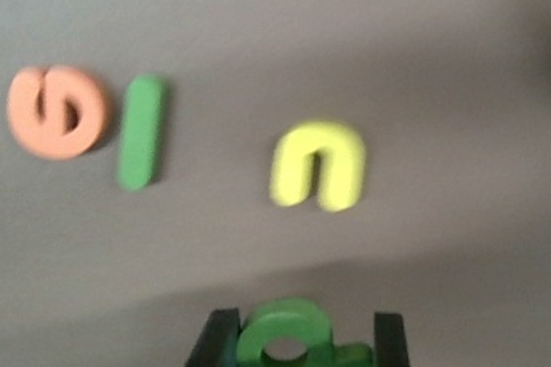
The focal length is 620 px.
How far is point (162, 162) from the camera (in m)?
0.18
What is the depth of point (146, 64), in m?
0.18
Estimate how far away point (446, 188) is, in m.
0.19
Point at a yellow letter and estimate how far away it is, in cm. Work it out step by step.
Location: (333, 141)
Edge pixels: (274, 160), (362, 169)
Size in pixels = √((362 − 274)² + (169 − 160)²) = 88 px
Real size ≈ 2.5 cm
Depth = focal length × real size / size in pixels = 620 × 2.5 / 88 = 17.6 cm
